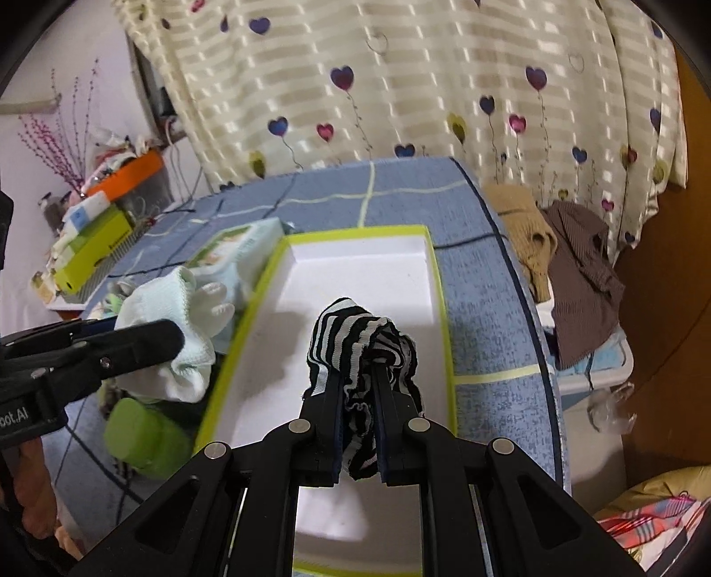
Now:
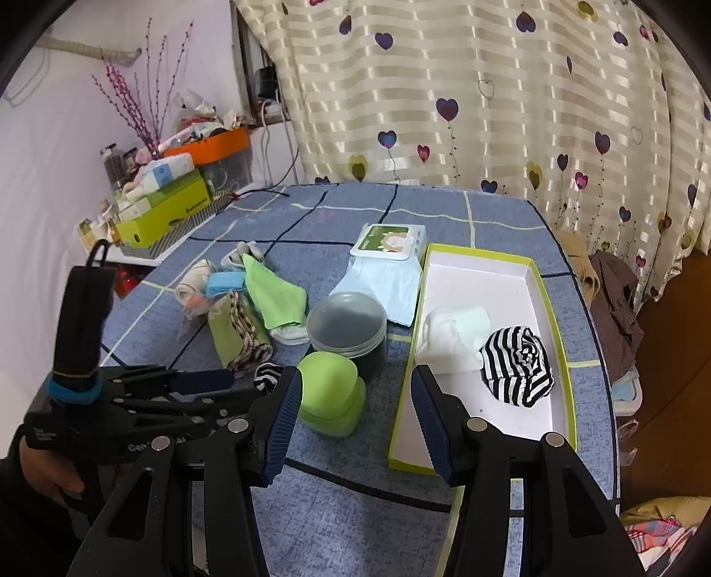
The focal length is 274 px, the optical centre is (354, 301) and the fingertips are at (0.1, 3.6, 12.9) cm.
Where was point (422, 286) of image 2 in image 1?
[255, 294]
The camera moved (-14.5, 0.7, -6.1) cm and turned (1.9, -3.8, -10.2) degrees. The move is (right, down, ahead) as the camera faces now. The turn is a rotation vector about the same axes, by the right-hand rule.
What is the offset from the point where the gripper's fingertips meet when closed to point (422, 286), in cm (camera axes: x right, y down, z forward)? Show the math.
Same point in image 1: (255, 294)
Lens distortion: small
Corrected for the turn = (255, 294) rotated by (-1.9, 3.8, 10.2) degrees = (277, 288)
Disparity in x = 277 − 422 = -145 px
Pixels from centre = 277 − 354 = -77 px
Depth = (focal length × move right − pixels from centre × move ahead) / disparity = (274 × (-14.5) − (-77) × (-6.1)) / (-145) = (-3973 − 469.7) / (-145) = -4442.7 / (-145) = 30.6 cm
Right of the camera ≈ 7.8 cm
Down from the camera ≈ -1.8 cm
Offset = (right, down, depth) − fingertips = (7.8, -1.8, 30.6) − (0.1, 3.6, 12.9) = (7.7, -5.4, 17.7) cm
Between the fingers? no
